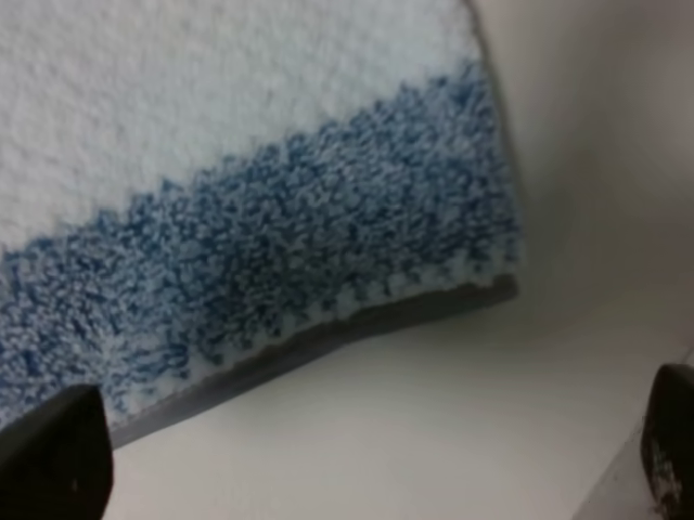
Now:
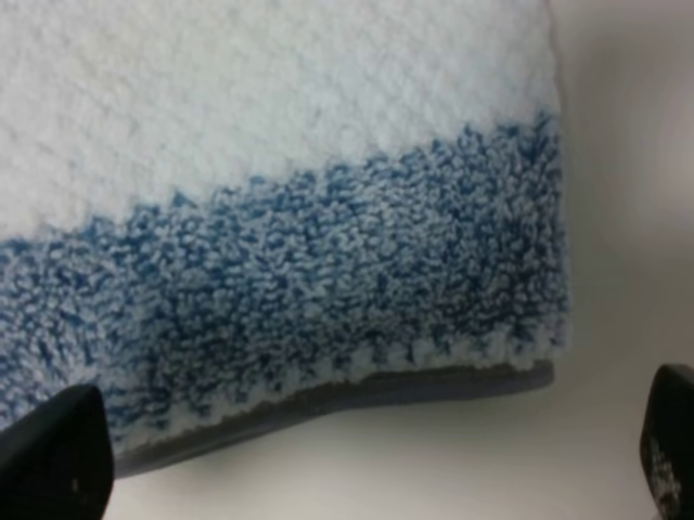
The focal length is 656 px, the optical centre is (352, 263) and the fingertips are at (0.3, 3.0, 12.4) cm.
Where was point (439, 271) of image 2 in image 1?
[401, 214]
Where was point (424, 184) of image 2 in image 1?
[374, 140]
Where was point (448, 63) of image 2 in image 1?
[375, 34]
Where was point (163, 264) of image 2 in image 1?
[163, 241]
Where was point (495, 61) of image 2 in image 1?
[414, 24]
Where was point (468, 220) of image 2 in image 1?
[418, 165]
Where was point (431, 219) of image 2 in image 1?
[386, 169]
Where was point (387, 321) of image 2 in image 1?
[363, 263]
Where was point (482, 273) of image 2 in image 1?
[436, 209]
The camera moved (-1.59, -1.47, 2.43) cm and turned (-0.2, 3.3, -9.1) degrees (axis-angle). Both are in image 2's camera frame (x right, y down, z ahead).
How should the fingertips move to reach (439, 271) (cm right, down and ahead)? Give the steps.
Same point in image 1: (401, 214)
Lens distortion: small
Corrected for the turn = (401, 214) rotated by (0.2, -3.3, 9.1) degrees = (371, 217)
Shift in x = 371 - 439 = -68 px
Pixels from centre = 371 - 352 = 19 px
Depth = (focal length * move right - pixels from centre * move ahead) / shift = (656 * (-1.59) - 19 * 2.43) / (-68) = (-1043.04 - 46.17) / (-68) = -1089.21 / (-68) = 16.0 cm
Right of the camera = (x - centre x) * depth / focal length = (439 - 352) * 16.0 / 656 = 2.1 cm
Down from the camera = (y - centre y) * depth / focal length = (271 - 263) * 16.0 / 656 = 0.2 cm
From the fingertips = (right, down, depth) - fingertips = (2.1, 0.2, 16.0) - (0.3, 3.0, 12.4) = (1.8, -2.8, 3.6) cm
Between the fingers? no
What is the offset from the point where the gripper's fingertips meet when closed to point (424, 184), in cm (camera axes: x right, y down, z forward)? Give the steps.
Same point in image 1: (374, 140)
Lens distortion: small
Corrected for the turn = (374, 140) rotated by (0.2, -3.3, 9.1) degrees = (356, 140)
Shift in x = 356 - 424 = -68 px
Pixels from centre = 356 - 352 = 4 px
Depth = (focal length * move right - pixels from centre * move ahead) / shift = (656 * (-1.59) - 4 * 2.43) / (-68) = (-1043.04 - 9.72) / (-68) = -1052.76 / (-68) = 15.5 cm
Right of the camera = (x - centre x) * depth / focal length = (424 - 352) * 15.5 / 656 = 1.7 cm
Down from the camera = (y - centre y) * depth / focal length = (184 - 263) * 15.5 / 656 = -1.9 cm
From the fingertips = (right, down, depth) - fingertips = (1.7, -1.9, 15.5) - (0.3, 3.0, 12.4) = (1.4, -4.9, 3.1) cm
Between the fingers? no
